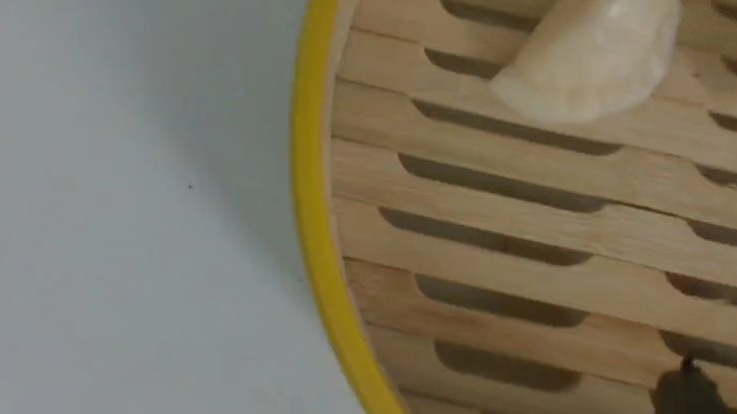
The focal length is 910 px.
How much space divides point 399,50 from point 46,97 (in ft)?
0.332

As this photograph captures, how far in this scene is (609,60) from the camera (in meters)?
0.204

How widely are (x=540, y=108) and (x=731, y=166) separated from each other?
0.049 m

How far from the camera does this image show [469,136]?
0.734 feet

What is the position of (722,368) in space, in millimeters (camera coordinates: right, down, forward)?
(85, 39, 213)

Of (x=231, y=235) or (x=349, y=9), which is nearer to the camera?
(x=349, y=9)

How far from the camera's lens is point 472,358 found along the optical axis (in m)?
0.220

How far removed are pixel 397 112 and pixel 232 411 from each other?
91 mm

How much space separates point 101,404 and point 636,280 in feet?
0.470

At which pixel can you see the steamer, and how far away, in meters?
(312, 171), 0.189 meters

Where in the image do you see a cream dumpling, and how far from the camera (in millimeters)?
[595,35], 201 millimeters

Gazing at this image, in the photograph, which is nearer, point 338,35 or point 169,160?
point 338,35

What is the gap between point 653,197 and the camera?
21.7cm

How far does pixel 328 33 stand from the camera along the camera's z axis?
0.193 metres

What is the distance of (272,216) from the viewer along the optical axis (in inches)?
9.89

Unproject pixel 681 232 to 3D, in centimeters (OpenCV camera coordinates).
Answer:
(7.6, 0.6, 21.6)

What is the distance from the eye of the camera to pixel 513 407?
21.6cm

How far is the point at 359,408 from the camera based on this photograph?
0.798ft
